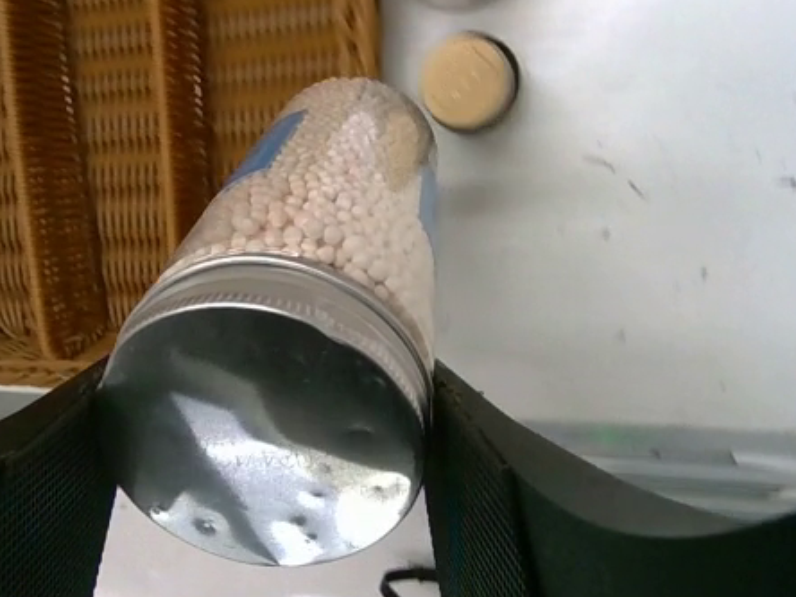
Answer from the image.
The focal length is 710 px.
How wide do my fingers need to spread to hold the lid near [260, 398]? Answer: 2.2 inches
distance camera the tray Answer: The depth is 15.8 inches.
